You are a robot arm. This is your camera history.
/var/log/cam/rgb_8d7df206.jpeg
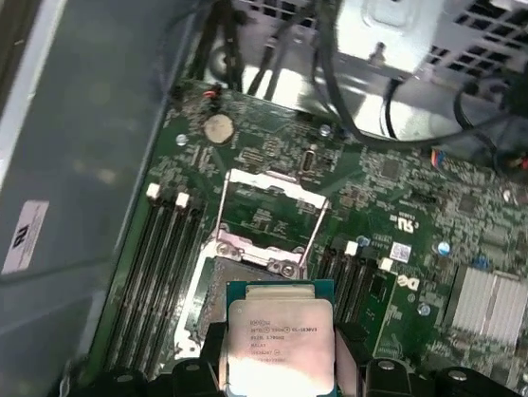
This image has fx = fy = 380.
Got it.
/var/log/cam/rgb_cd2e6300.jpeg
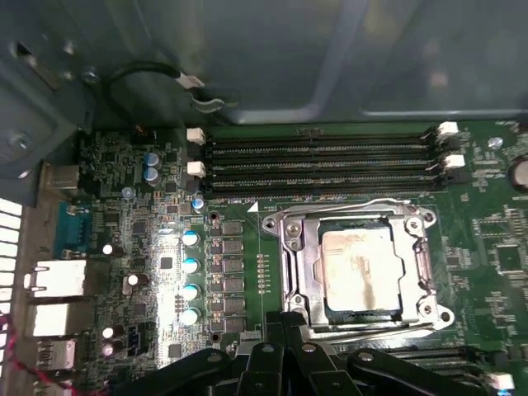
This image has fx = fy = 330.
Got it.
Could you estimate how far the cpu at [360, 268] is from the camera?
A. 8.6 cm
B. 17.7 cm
B
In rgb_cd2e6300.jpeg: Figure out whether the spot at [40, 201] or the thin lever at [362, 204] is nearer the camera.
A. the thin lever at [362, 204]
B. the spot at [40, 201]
B
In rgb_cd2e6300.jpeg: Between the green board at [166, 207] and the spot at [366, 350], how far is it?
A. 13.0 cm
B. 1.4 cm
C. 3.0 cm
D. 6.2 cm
A
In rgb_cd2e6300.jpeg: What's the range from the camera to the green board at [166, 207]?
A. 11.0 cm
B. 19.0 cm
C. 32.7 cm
B
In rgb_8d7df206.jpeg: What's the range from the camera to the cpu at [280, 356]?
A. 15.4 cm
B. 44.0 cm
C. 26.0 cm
A
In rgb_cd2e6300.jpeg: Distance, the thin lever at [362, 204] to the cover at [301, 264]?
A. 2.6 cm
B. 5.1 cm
B
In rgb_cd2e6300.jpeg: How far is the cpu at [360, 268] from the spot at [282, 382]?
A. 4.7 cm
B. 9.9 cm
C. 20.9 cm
B
